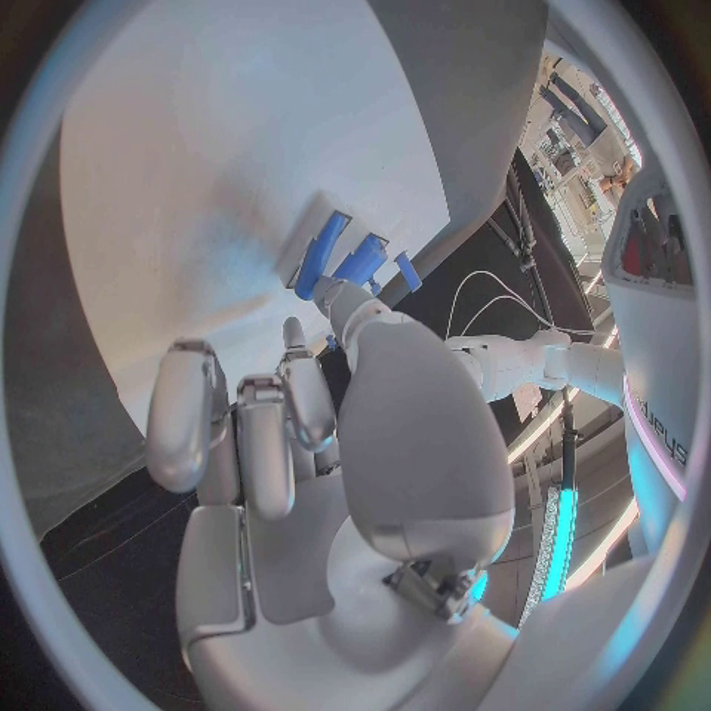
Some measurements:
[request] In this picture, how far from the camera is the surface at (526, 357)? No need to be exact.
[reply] 0.32 m
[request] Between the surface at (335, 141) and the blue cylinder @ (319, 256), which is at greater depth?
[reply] The blue cylinder @ (319, 256)
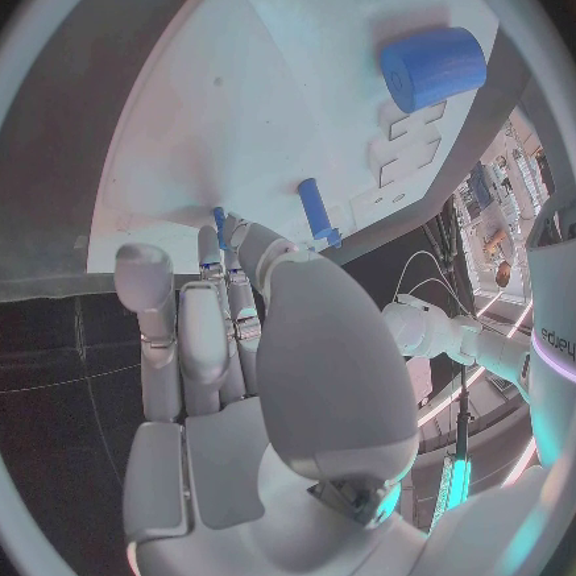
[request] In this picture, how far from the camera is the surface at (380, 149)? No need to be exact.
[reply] 0.13 m
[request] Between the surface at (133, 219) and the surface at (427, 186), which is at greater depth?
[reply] The surface at (427, 186)
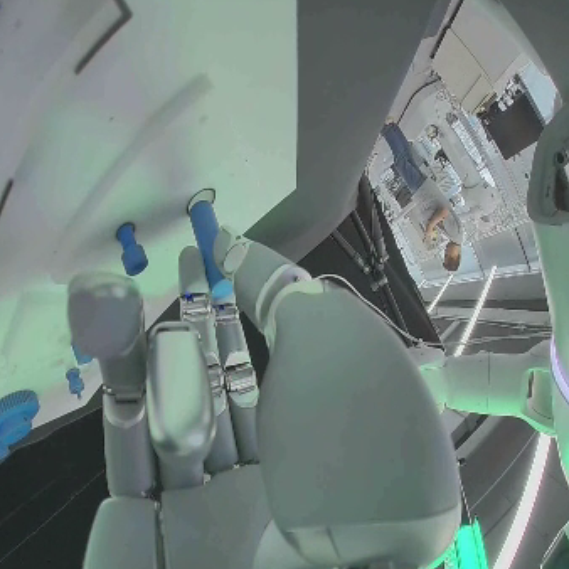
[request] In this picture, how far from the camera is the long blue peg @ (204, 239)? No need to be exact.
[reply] 0.13 m
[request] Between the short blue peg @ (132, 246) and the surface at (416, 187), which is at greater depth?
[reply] The surface at (416, 187)
